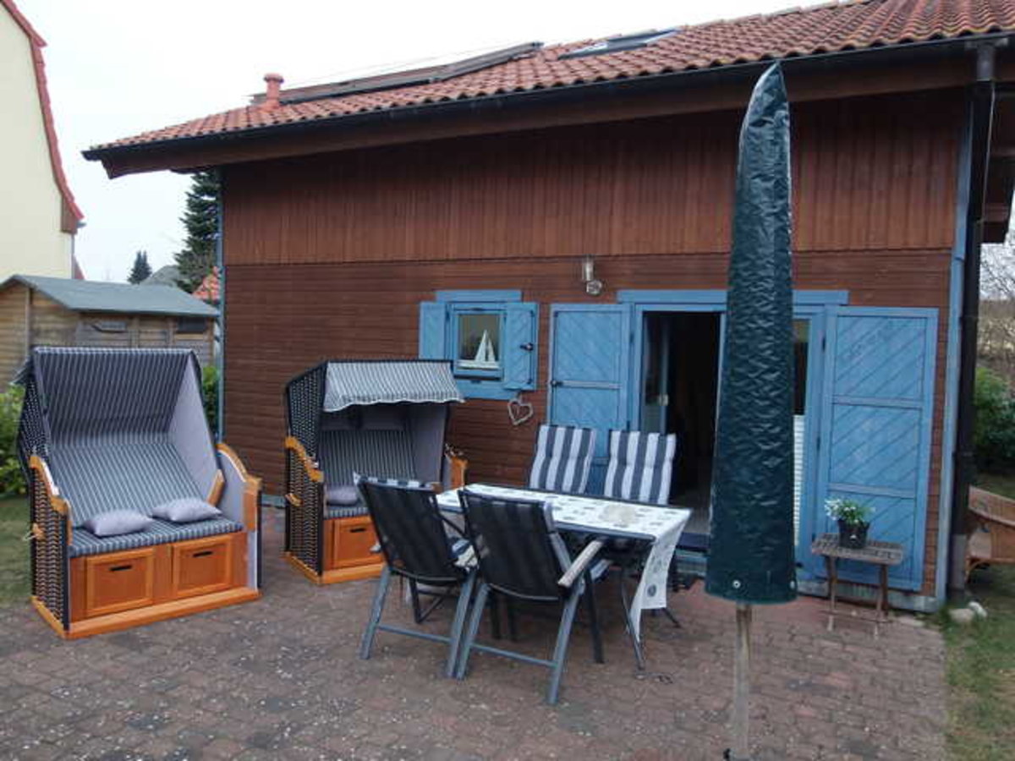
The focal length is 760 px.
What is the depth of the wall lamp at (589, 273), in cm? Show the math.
Edge pixels: (582, 258), (598, 296)
Real size ≈ 32.9 cm
Size in the image = √((598 − 582)² + (296 − 258)²) = 41 px
Depth = focal length × real size ÷ size in the image = 760 × 32.9 ÷ 41 = 609.9 cm
